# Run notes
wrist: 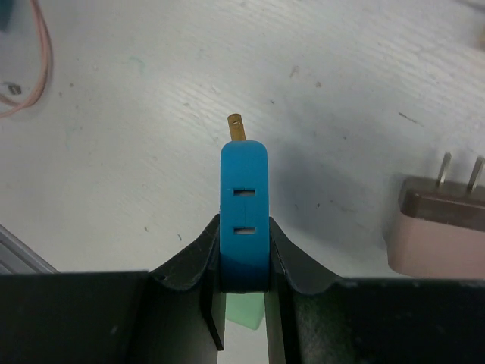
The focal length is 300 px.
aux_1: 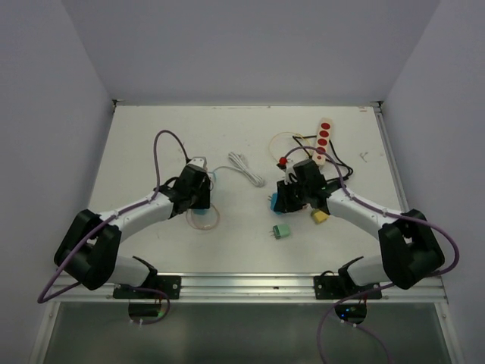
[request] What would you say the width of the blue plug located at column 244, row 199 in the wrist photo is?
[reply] About 0.6 in.
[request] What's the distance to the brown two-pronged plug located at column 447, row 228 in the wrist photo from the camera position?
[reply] About 5.2 in.
